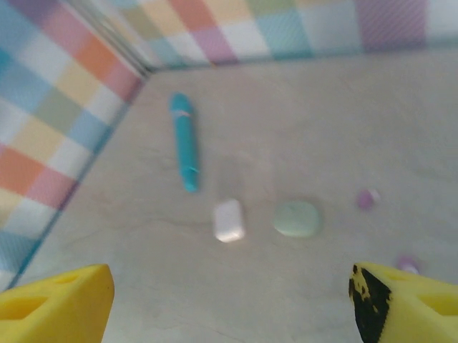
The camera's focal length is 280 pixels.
<question>Depth reading at the small white case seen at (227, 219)? Roughly is fine.</question>
<answer>About 0.39 m from the camera.</answer>
